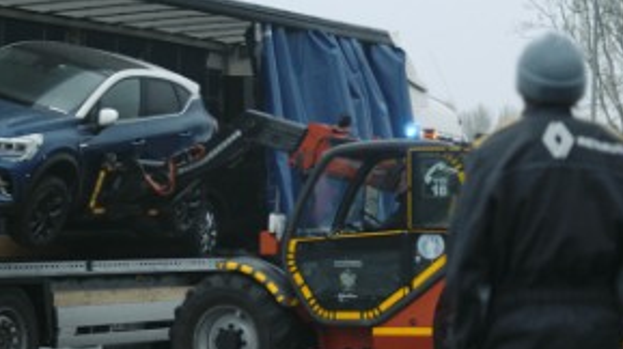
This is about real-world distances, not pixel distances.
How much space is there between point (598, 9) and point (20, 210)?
100 feet

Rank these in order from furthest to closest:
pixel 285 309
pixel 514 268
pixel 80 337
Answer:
pixel 80 337
pixel 285 309
pixel 514 268

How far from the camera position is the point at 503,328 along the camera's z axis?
592 cm

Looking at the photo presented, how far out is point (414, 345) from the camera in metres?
15.3

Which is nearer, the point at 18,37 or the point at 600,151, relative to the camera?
the point at 600,151

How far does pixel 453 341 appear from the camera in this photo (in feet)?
19.8

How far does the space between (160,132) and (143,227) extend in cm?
91

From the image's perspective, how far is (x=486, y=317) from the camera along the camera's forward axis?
5.95m

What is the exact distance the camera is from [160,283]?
19828mm

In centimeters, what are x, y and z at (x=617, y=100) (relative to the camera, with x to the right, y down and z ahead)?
(700, -170, 4693)

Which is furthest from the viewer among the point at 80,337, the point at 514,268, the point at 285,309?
the point at 80,337

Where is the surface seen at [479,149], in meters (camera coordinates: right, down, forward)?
(0.49, -0.07, 6.03)

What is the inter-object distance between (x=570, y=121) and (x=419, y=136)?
11.3m

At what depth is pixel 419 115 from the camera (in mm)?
22817

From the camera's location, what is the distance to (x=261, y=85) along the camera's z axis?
2002cm

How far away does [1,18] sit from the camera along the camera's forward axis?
1797 centimetres

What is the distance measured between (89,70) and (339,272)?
362cm

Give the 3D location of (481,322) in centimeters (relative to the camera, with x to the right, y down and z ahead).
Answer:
(49, 43, 594)

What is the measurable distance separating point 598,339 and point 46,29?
13.0m

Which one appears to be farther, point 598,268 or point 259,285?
point 259,285

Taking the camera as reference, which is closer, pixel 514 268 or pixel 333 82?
pixel 514 268

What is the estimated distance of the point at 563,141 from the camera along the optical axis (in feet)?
19.7

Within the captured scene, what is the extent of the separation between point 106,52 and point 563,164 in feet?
43.5
